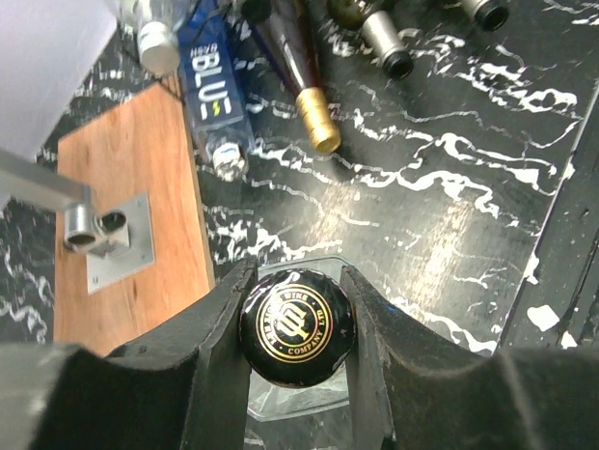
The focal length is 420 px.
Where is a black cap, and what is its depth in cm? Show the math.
Pixel: (296, 322)
Endpoints: (297, 269), (297, 386)
Size in pixels = 386 - 269 = 117 px
Physical size ≈ 3.0 cm
Depth = focal length · physical size / size in pixels = 420 · 3.0 / 117 = 10.8 cm
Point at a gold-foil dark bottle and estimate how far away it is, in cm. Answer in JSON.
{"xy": [359, 5], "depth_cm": 42.0}
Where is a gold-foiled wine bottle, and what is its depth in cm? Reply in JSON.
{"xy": [283, 35], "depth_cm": 45.0}
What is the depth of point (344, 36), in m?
0.496
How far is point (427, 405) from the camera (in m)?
0.051
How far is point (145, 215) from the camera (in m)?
0.498
